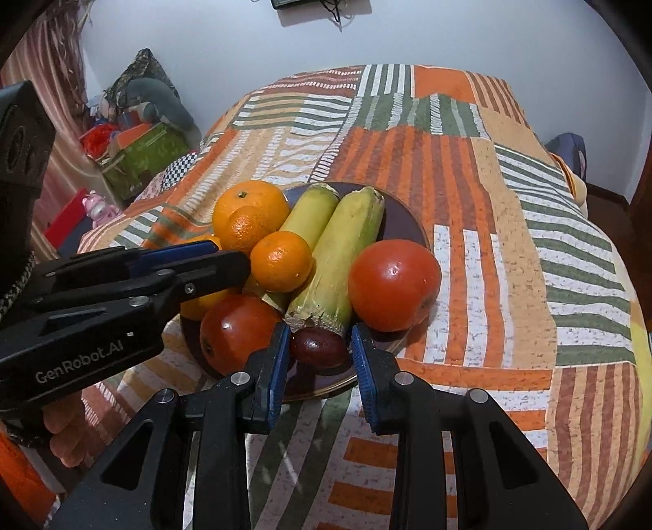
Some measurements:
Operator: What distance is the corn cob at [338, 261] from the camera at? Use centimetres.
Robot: 14.1 cm
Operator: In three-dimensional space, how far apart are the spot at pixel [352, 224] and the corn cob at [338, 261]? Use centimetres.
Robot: 3.1 cm
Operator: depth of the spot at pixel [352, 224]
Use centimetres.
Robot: 15.7 cm
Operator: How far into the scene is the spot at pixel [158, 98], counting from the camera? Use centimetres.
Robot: 96.6 cm
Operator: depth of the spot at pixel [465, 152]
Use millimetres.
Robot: 241 mm
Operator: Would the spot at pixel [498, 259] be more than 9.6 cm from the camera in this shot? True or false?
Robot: true
